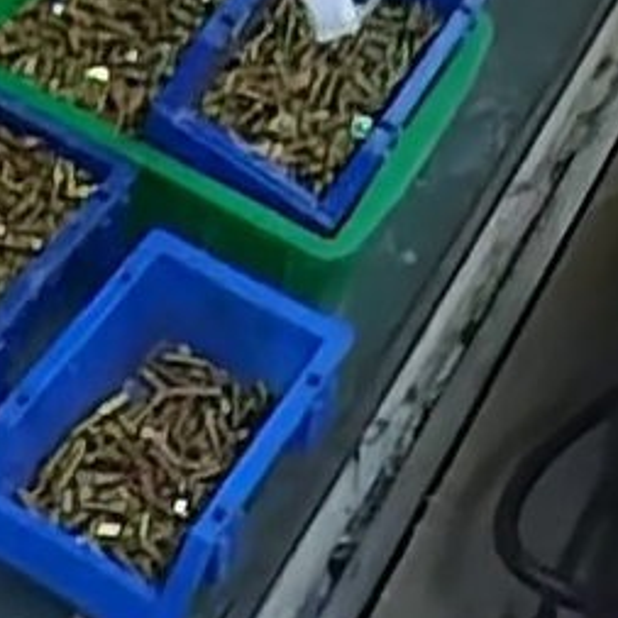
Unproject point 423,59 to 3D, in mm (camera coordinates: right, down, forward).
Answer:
(58, -126, 754)

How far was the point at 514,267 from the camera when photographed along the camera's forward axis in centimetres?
83.0

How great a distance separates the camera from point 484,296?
2.701 feet

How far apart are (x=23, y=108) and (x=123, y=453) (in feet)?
0.581

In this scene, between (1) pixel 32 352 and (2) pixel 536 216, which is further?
(2) pixel 536 216

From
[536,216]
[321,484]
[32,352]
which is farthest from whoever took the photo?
[536,216]

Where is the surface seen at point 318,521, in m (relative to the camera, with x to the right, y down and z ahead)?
(0.005, 0.101, 0.718)

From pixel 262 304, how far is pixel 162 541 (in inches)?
4.47

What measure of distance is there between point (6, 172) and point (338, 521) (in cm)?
23.0

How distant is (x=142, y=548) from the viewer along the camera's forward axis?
656 millimetres

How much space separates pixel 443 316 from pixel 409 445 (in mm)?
89

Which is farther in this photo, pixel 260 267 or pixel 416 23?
pixel 416 23

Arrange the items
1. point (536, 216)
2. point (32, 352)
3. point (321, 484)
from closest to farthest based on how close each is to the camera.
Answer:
point (32, 352) < point (321, 484) < point (536, 216)

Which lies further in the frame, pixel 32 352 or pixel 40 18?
pixel 40 18

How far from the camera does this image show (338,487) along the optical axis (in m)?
0.728

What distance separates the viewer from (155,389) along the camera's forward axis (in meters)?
0.709

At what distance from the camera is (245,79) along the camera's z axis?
2.439ft

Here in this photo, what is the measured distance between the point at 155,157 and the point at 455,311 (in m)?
0.200

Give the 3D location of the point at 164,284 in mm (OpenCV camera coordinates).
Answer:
(-66, -11, 686)

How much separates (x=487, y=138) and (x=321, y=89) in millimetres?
136

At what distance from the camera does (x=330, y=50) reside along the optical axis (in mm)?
760

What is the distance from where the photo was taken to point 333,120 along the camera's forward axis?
74.7cm

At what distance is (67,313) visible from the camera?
2.154 ft
